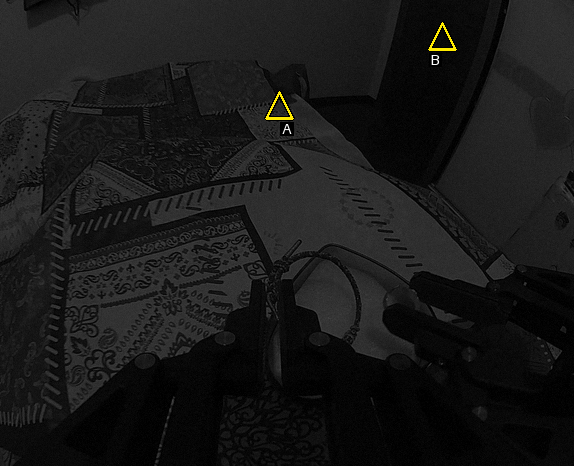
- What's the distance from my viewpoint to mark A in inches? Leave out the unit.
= 21.8
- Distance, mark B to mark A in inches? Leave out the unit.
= 59.9
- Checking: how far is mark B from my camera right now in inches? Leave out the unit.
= 42.8
